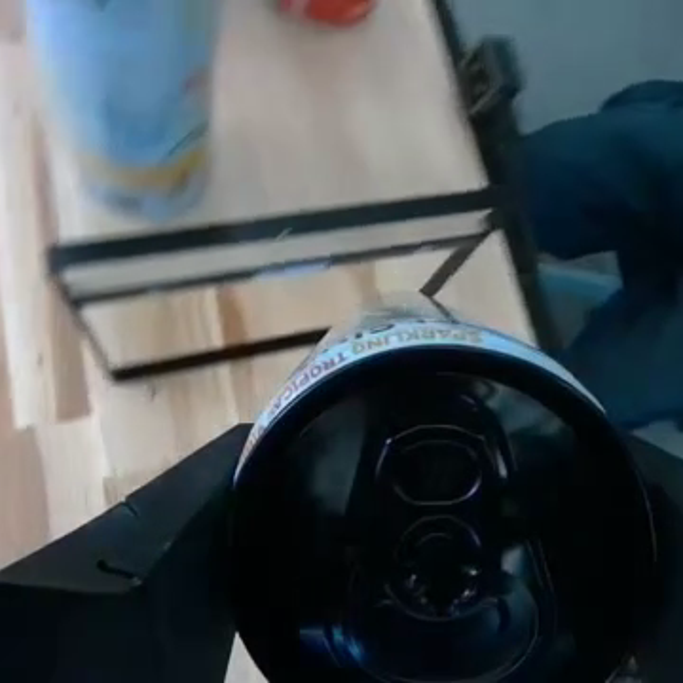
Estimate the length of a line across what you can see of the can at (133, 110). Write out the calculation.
Real size: about 5.6 cm
Edges: (50, 110), (209, 110)
Apparent size = 209 - 50 = 159 px
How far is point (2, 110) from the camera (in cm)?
42.1
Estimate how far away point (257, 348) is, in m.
0.421
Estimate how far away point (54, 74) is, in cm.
19.5
